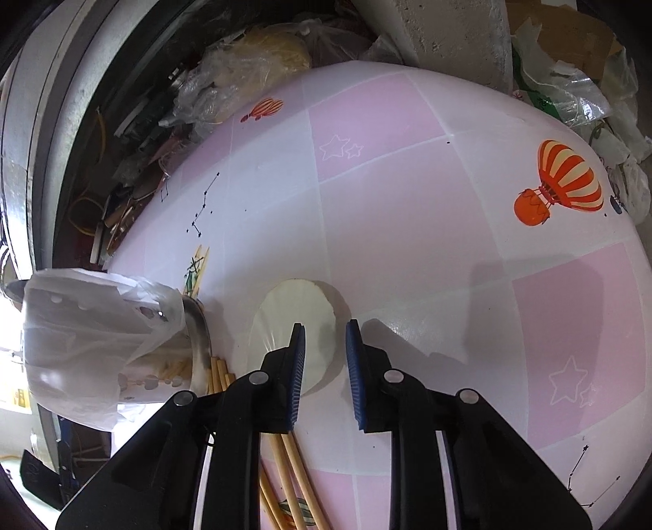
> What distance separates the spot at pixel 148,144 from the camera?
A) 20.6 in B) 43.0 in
A
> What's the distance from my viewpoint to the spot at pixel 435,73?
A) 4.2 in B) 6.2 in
B
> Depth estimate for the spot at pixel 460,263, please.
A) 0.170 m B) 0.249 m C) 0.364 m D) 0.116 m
D
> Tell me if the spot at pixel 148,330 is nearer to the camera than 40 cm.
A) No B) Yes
B
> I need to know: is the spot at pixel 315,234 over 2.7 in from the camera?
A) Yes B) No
A
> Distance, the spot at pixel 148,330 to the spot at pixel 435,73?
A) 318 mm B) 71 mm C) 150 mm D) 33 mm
A
